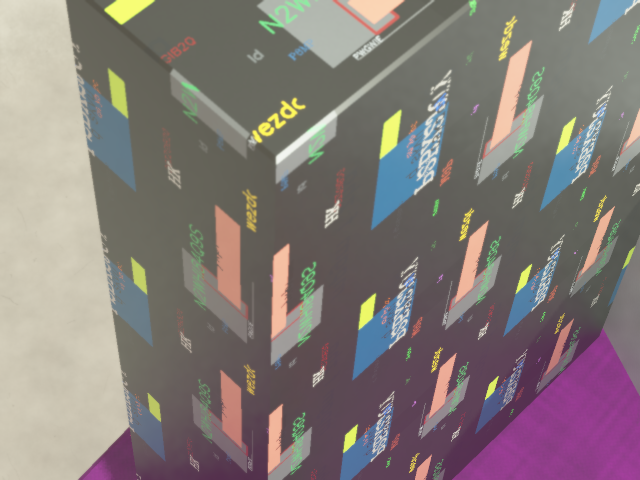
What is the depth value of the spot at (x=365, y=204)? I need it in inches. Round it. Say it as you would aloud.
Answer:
thirteen inches
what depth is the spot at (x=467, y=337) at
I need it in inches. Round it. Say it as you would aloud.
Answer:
eighteen inches
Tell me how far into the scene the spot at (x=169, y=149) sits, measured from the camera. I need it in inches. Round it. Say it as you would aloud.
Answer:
twelve inches
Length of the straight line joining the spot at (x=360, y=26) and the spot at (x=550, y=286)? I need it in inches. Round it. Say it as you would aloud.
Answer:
eight inches
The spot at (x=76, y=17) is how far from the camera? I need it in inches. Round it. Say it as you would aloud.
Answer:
twelve inches
